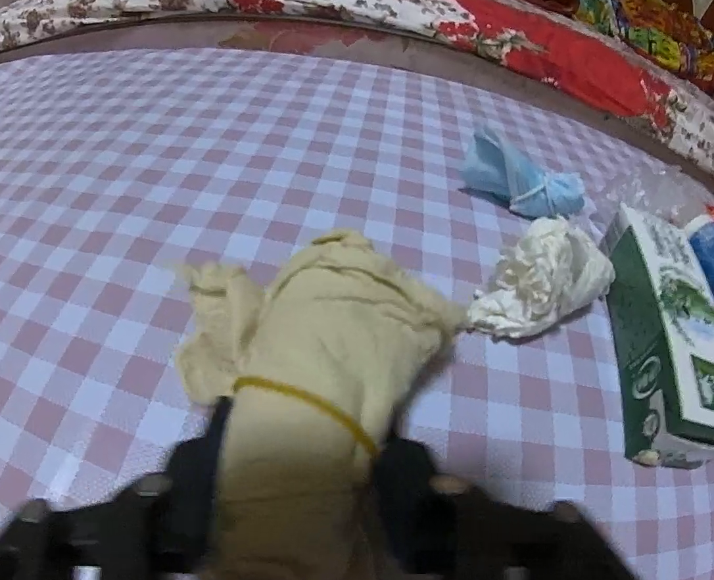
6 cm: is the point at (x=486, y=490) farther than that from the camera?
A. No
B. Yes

B. Yes

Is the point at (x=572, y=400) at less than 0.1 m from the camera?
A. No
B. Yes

A. No

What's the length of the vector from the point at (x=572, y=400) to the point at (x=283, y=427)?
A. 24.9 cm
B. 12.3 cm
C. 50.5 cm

B. 12.3 cm

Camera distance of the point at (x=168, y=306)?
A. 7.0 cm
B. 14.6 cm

B. 14.6 cm

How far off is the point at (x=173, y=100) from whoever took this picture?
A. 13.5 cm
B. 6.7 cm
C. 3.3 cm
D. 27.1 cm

D. 27.1 cm

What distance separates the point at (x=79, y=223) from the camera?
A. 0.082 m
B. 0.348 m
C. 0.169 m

C. 0.169 m

